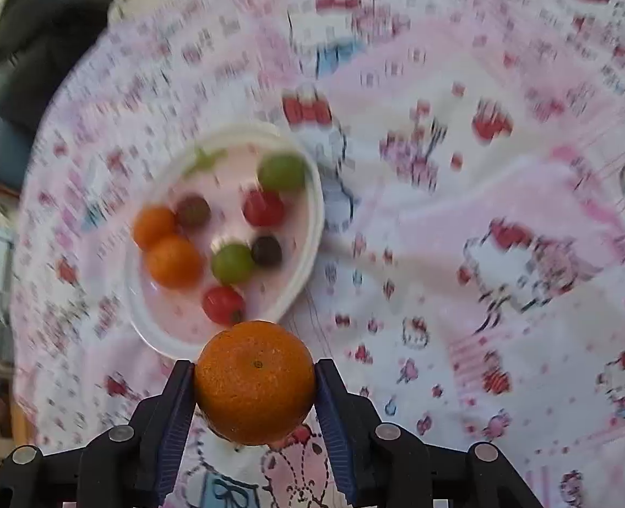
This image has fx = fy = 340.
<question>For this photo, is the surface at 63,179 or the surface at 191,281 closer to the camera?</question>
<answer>The surface at 191,281</answer>
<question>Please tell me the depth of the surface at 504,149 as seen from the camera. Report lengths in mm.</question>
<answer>181 mm</answer>
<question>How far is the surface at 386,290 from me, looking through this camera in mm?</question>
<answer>194 mm</answer>
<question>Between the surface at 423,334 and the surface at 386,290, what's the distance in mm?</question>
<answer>34 mm</answer>
